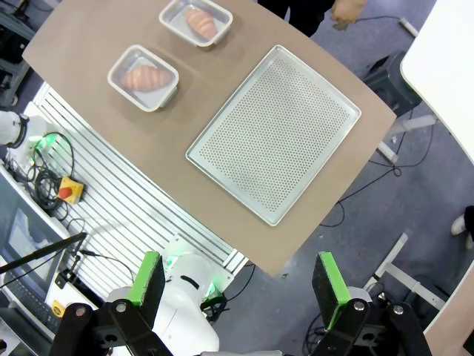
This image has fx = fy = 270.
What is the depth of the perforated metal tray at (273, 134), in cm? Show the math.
True size ≈ 30.6 cm
Edge pixels: (230, 98), (319, 170)
Size in pixels = √((319 - 230)² + (170 - 98)²) = 114 px
Distance = focal length × true size / size in pixels = 270 × 30.6 / 114 = 72.5 cm
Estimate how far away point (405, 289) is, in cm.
159.6
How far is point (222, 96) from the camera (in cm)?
69.4
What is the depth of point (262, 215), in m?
0.70
